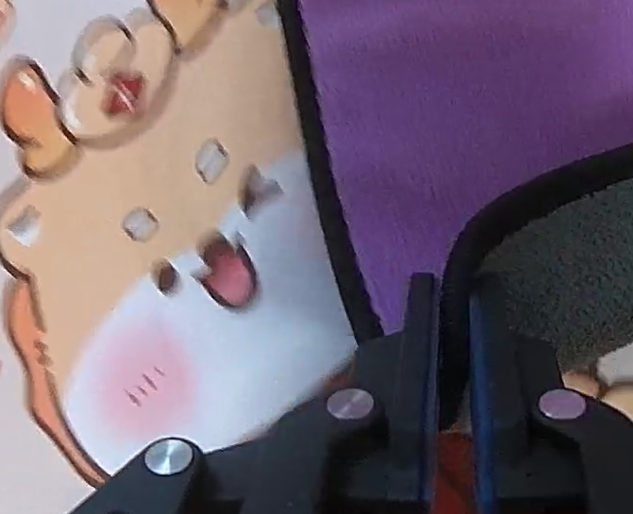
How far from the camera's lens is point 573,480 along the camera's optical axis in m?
0.07

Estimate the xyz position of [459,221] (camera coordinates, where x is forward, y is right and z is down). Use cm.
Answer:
(17.2, 4.3, -1.1)

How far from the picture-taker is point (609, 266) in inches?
4.99

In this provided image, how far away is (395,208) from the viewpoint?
17.5 cm

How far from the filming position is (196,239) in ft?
0.61

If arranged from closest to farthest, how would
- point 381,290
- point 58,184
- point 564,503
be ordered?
point 564,503 → point 381,290 → point 58,184

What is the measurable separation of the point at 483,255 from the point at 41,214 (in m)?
0.15

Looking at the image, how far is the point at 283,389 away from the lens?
179 mm

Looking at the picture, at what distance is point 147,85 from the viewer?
0.19 meters

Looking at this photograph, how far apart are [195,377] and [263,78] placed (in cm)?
10.0

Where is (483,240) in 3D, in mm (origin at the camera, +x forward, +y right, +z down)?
(123, 36, -3)

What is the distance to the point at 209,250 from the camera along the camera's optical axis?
0.18 m

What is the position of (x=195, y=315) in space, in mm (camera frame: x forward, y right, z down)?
(185, -39, 19)

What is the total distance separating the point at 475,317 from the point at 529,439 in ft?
0.11

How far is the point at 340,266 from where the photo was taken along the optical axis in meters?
0.18

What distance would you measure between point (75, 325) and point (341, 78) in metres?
0.12

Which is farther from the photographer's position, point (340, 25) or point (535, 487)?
point (340, 25)

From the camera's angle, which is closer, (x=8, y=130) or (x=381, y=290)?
(x=381, y=290)

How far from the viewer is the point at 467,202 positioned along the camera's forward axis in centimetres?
17.2

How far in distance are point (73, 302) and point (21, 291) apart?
0.078 ft

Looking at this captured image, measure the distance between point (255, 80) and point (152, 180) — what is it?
4.8 centimetres

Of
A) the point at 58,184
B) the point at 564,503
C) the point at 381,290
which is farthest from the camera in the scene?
the point at 58,184

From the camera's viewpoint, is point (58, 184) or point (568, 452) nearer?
point (568, 452)
